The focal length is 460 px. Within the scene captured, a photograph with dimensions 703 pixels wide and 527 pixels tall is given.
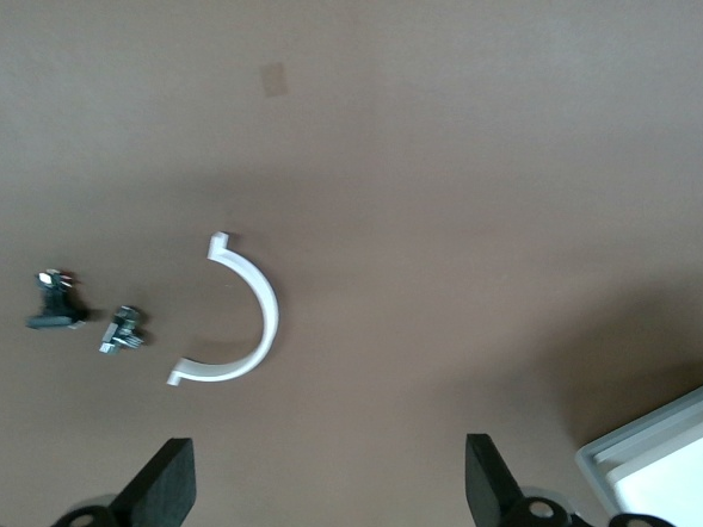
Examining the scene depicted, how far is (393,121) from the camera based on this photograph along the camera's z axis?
0.460 m

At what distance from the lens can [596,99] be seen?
1.460ft

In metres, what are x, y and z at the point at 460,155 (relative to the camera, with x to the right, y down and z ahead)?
(0.110, -0.109, 0.467)

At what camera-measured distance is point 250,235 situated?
0.504 metres

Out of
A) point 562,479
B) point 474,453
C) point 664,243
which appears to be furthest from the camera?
point 562,479

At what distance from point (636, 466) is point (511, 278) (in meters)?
0.270

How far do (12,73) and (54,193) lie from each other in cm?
11.9

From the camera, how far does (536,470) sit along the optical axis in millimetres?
586

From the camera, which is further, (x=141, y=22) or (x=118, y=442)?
(x=118, y=442)

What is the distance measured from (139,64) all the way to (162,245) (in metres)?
0.182

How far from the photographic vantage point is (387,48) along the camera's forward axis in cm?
43.9

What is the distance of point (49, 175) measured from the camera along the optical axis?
1.615 ft

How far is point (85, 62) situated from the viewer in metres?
0.456

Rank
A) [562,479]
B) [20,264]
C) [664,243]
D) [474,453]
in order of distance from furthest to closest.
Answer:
[562,479] → [20,264] → [664,243] → [474,453]

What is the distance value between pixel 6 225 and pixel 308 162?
34.2 centimetres

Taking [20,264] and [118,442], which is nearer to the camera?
[20,264]

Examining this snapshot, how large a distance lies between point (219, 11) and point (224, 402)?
1.418 feet

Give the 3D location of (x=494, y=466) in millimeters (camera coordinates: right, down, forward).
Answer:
(39, 55, 123)

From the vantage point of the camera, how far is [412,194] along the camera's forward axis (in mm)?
482

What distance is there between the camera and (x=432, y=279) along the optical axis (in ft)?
1.675

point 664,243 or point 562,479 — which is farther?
point 562,479

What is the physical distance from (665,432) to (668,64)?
0.409 meters

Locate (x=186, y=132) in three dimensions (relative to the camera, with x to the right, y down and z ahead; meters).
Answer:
(-0.167, -0.132, 0.472)
